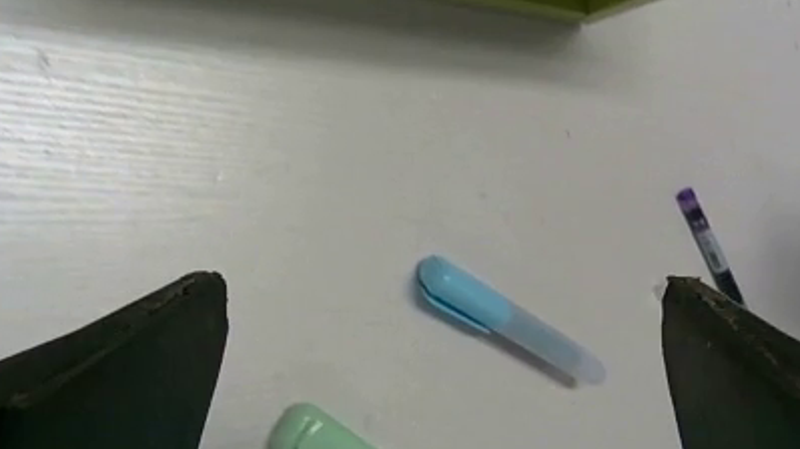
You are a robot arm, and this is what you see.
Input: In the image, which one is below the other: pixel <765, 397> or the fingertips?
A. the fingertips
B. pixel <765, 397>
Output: B.
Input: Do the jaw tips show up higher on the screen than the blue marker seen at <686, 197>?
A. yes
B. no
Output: B.
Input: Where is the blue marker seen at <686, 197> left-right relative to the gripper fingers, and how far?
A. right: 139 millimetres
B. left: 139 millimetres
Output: A.
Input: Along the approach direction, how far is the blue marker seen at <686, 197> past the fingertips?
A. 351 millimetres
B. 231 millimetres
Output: B.
